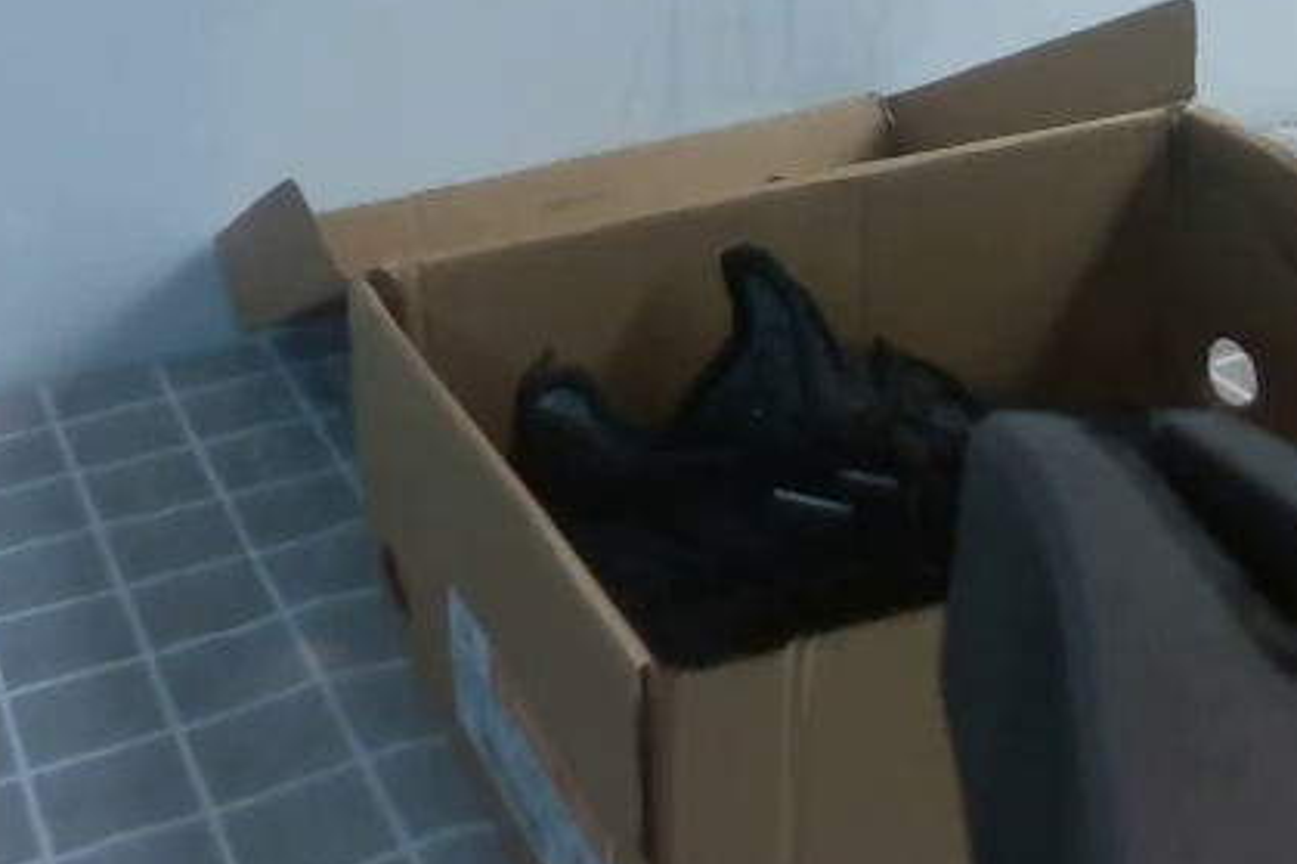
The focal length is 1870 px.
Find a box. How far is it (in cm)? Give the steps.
Pixel: (289, 258)
Edges: (225, 266), (1193, 29)
Size in the image = √((1193 − 225)² + (266 − 29)²) = 997 px
Actual size ≈ 37.9 cm
Depth = focal length × actual size ÷ size in the image = 1870 × 37.9 ÷ 997 = 71.1 cm
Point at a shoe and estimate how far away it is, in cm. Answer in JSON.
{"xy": [778, 512], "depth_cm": 57.5}
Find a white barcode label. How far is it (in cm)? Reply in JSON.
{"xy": [558, 822], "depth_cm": 48.6}
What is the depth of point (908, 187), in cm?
64.5
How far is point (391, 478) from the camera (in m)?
0.59
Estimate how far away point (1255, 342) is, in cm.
65.4
